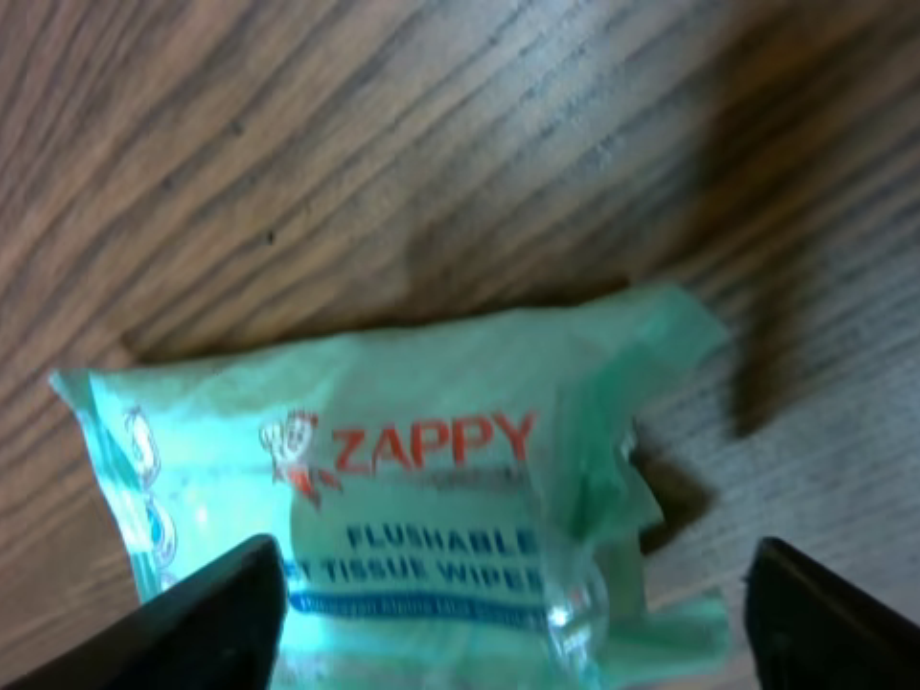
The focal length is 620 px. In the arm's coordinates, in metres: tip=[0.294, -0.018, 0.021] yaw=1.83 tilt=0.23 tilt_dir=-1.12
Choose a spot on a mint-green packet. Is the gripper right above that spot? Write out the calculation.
Mint-green packet: pixel (413, 449)
Spot straight below the gripper: (510, 569)
Offset right in the image ≈ -0.014 m
Offset up in the image ≈ 0.020 m
Image right, in the arm's axes = (cos(yaw), sin(yaw)) = (cos(1.83), sin(1.83)) = (-0.256, 0.967)
Image up, in the arm's axes = (-sin(yaw), cos(yaw)) = (-0.967, -0.256)
Move = offset right * image right + offset up * image up = -0.014 * (-0.256, 0.967) + 0.020 * (-0.967, -0.256) = (-0.016, -0.019) m
Goal = tip + move = (0.294, -0.018) + (-0.016, -0.019) = (0.278, -0.037) m
Distance to move = sqrt((-0.016)^2 + (-0.019)^2) = 0.025 m
Lined up (within 0.02 m)? 0.025 >= 0.02, so no
